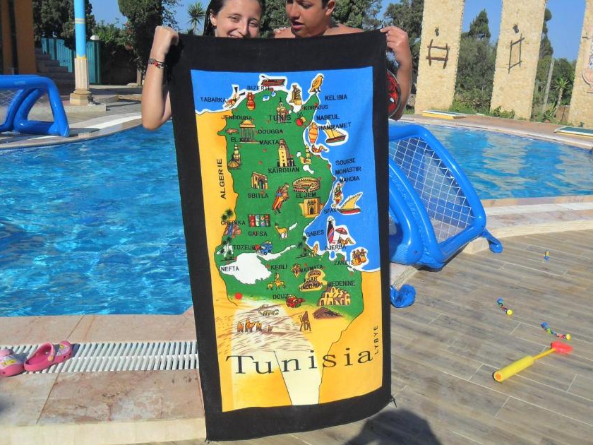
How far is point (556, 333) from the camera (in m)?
3.314
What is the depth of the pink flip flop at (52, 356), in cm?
251.0
